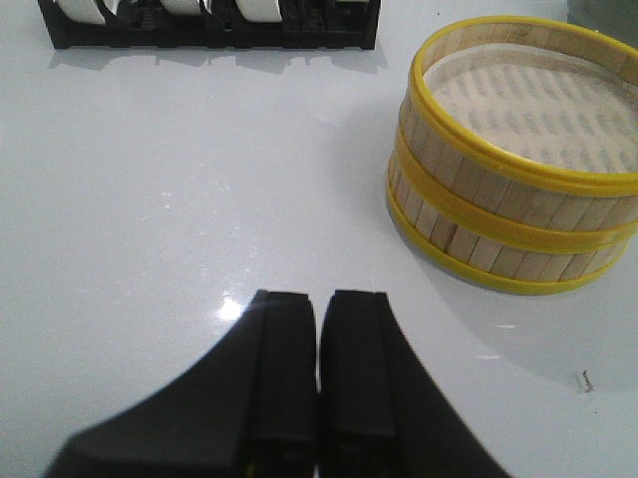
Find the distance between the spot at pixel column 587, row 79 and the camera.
Somewhere near 45 cm.

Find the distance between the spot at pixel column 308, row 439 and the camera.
Somewhere near 7 cm.

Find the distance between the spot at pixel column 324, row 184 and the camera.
Somewhere near 47 cm.

